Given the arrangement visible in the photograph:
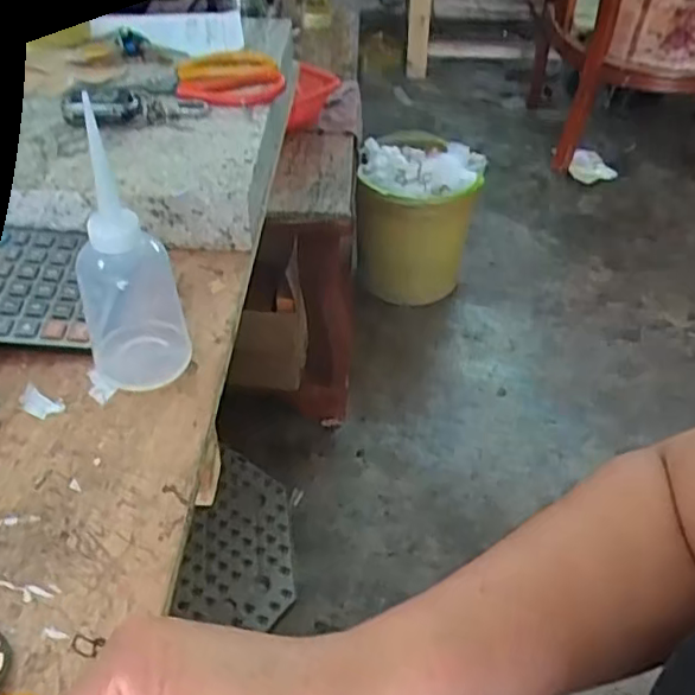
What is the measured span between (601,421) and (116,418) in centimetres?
113.4

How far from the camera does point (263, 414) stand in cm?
133.9

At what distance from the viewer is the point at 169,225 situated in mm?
598

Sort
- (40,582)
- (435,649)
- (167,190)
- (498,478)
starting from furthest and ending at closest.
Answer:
(498,478) → (167,190) → (40,582) → (435,649)

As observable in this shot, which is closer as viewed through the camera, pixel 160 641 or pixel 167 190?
pixel 160 641

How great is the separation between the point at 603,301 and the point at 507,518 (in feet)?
2.193

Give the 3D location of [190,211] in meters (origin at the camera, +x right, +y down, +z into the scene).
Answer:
(-0.127, -0.110, 0.587)

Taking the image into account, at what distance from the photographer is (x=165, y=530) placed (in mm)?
411

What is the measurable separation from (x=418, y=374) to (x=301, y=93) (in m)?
0.655

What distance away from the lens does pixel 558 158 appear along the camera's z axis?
227.9 centimetres

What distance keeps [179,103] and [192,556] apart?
76.7 centimetres

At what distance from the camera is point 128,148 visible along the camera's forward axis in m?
0.633

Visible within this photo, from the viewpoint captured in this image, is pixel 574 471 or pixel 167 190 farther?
pixel 574 471

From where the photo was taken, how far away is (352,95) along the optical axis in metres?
1.414

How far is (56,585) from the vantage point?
387 mm

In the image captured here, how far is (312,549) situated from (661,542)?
3.093 ft

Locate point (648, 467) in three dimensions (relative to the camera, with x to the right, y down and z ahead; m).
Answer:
(0.149, 0.060, 0.360)

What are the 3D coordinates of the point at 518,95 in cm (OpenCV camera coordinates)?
(64.6, -95.0, 274.4)

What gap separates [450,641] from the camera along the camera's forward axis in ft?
0.856

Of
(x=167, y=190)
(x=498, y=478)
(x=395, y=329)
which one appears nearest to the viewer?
(x=167, y=190)

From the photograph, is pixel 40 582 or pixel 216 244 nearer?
pixel 40 582

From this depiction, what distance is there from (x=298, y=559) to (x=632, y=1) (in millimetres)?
1800

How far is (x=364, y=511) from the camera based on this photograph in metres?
1.251
